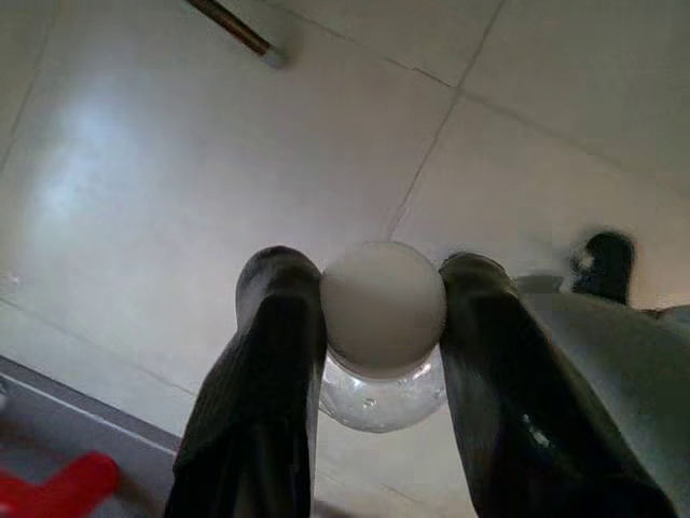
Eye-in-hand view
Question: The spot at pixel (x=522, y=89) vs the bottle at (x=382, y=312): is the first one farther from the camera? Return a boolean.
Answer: true

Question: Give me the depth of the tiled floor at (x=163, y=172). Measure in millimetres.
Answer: 678 millimetres

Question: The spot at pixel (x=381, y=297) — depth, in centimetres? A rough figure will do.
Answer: 9 centimetres

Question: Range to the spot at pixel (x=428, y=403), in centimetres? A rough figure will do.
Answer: 11 centimetres

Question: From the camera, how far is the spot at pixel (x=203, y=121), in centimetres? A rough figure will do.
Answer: 65 centimetres

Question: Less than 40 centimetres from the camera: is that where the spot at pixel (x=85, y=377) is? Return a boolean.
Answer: false

